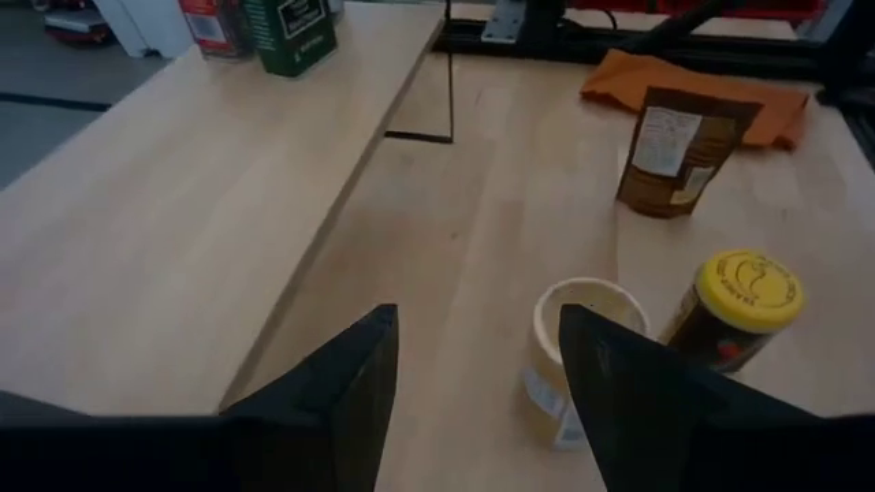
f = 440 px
how far forward must the claw go to be level with the yellow-lidded jar @ (743, 301)
Use mm. Just the number.
109

The gripper tips — how far from the brown pouch @ (691, 127)? Use mm. Just the number.
324

How far should the hand move laterally to line up with the yellow-lidded jar @ (743, 301)? Use mm. Just the number. Positive means right.
147

